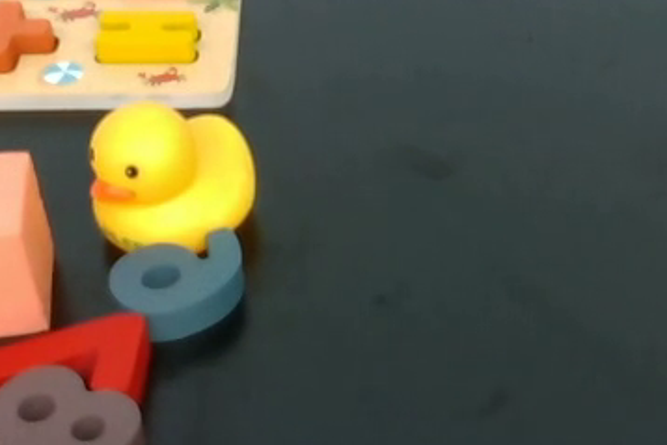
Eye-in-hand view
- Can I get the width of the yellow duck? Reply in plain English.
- 4.7 centimetres or so.
